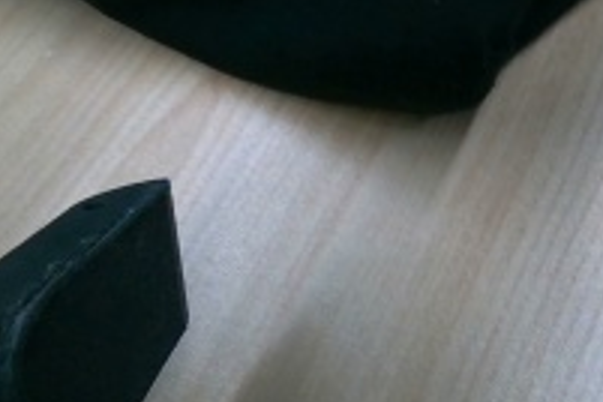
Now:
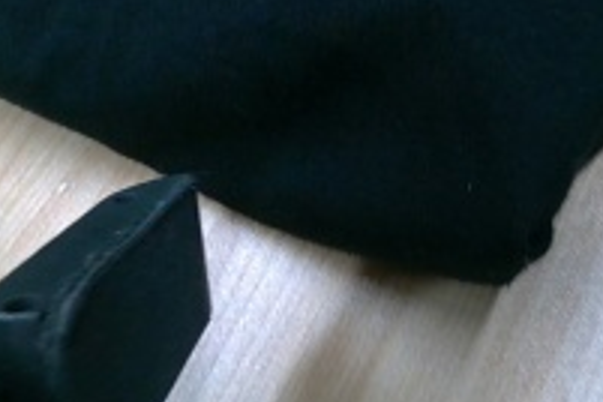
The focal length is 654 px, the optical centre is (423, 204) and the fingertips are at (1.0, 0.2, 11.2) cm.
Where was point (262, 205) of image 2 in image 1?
[243, 62]
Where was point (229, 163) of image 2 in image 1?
[212, 14]
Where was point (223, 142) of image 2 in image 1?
[207, 0]
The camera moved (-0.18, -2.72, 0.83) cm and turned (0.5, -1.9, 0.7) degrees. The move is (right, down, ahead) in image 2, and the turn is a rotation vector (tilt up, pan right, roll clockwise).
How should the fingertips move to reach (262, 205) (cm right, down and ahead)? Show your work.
Match in image 1: (243, 62)
Lens distortion: small
Corrected for the turn = (243, 62) rotated by (-0.5, 1.9, -0.7) degrees = (265, 71)
Disparity in y = 71 - 205 = -134 px
Pixels from centre = 71 - 204 = -133 px
Depth = (focal length * move down - pixels from centre * move ahead) / disparity = (654 * (-2.72) - (-133) * 0.83) / (-134) = (-1778.88 - (-110.39)) / (-134) = -1668.49 / (-134) = 12.5 cm
Right of the camera = (x - centre x) * depth / focal length = (262 - 423) * 12.5 / 654 = -3.1 cm
Down from the camera = (y - centre y) * depth / focal length = (205 - 204) * 12.5 / 654 = 0.0 cm
From the fingertips = (right, down, depth) - fingertips = (-3.1, 0.0, 12.5) - (1.0, 0.2, 11.2) = (-4.1, -0.2, 1.3) cm
Between the fingers? maybe
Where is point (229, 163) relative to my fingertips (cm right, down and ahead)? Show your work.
Match in image 1: (212, 14)
Lens distortion: small
Corrected for the turn = (212, 14) rotated by (-0.5, 1.9, -0.7) degrees = (234, 24)
Disparity in y = 24 - 163 = -139 px
Pixels from centre = 24 - 204 = -180 px
Depth = (focal length * move down - pixels from centre * move ahead) / disparity = (654 * (-2.72) - (-180) * 0.83) / (-139) = (-1778.88 - (-149.4)) / (-139) = -1629.48 / (-139) = 11.7 cm
Right of the camera = (x - centre x) * depth / focal length = (229 - 423) * 11.7 / 654 = -3.5 cm
Down from the camera = (y - centre y) * depth / focal length = (163 - 204) * 11.7 / 654 = -0.7 cm
From the fingertips = (right, down, depth) - fingertips = (-3.5, -0.7, 11.7) - (1.0, 0.2, 11.2) = (-4.5, -0.9, 0.5) cm
Between the fingers? maybe
